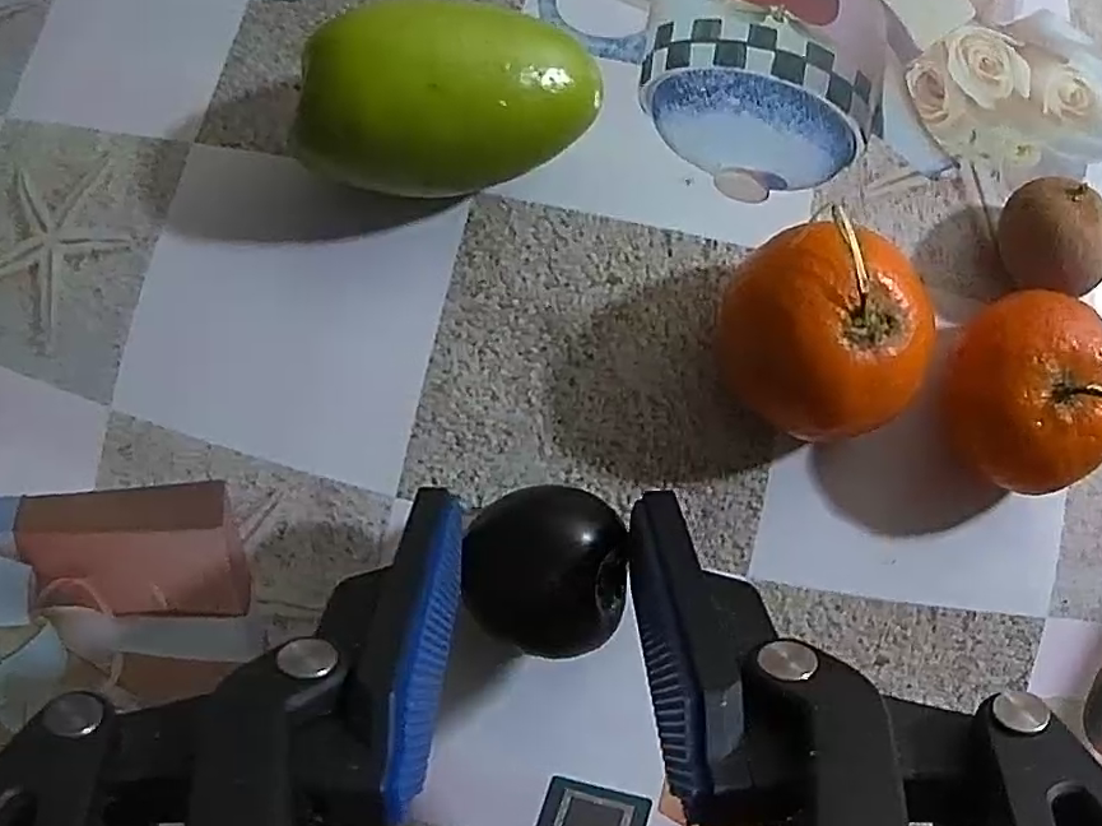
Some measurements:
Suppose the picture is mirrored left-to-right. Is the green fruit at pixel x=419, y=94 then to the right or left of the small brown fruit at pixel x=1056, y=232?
Right

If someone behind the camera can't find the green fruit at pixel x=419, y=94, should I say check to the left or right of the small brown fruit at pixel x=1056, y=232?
Left

